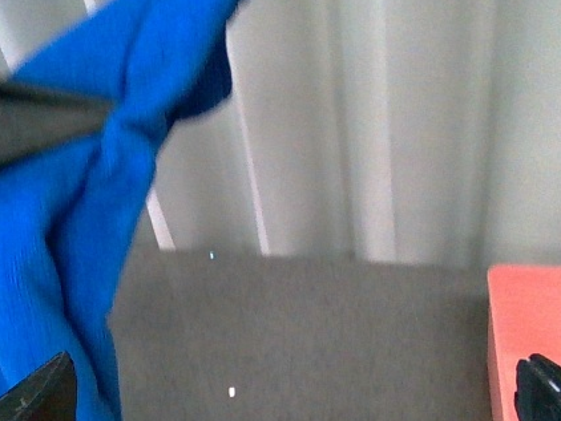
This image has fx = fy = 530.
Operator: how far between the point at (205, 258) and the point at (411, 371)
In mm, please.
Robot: approximately 326 millimetres
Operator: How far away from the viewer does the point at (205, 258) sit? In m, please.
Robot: approximately 0.717 metres
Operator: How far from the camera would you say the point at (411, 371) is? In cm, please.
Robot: approximately 49.8 centimetres
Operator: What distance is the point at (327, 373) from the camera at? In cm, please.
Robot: approximately 50.9 centimetres
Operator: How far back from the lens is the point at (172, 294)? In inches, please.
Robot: approximately 26.0 inches
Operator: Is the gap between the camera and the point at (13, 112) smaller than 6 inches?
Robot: no
